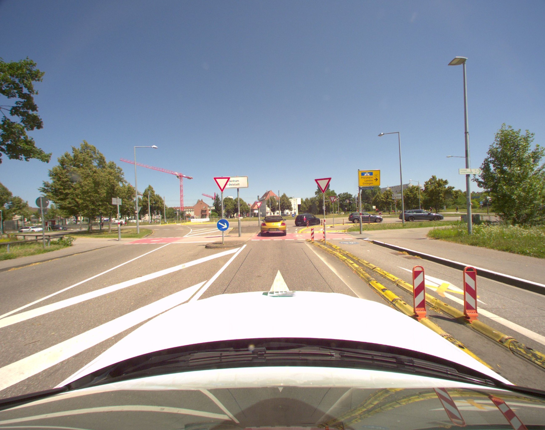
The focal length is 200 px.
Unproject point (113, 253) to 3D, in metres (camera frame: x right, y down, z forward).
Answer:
(-7.98, 1.93, 9.98)

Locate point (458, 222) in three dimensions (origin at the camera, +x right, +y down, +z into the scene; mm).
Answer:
(11185, 552, 12501)

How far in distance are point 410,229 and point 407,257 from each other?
11.0m

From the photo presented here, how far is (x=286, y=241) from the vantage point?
36.8 ft

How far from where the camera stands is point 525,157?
11676 millimetres

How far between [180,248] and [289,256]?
6.23m

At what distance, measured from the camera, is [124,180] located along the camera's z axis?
25.6m

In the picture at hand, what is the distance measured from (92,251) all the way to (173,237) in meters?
6.14

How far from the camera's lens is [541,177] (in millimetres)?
12735

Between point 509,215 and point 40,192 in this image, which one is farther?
point 40,192

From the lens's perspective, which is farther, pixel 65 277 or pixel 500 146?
pixel 500 146

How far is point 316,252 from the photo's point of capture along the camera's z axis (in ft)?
26.2

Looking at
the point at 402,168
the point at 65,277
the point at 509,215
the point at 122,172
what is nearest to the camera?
the point at 65,277

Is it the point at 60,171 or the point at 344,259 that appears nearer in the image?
the point at 344,259

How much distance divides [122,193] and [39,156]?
1398 centimetres

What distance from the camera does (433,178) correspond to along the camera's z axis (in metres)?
55.8

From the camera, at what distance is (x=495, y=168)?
42.7ft

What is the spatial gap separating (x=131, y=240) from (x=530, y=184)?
27049 mm

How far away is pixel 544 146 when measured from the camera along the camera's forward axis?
11.4m

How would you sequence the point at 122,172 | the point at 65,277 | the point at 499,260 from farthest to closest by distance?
the point at 122,172 > the point at 65,277 > the point at 499,260

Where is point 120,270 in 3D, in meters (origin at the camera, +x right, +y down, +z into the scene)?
(-4.84, 1.74, 6.32)

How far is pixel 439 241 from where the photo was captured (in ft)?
29.4

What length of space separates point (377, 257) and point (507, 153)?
12.0m
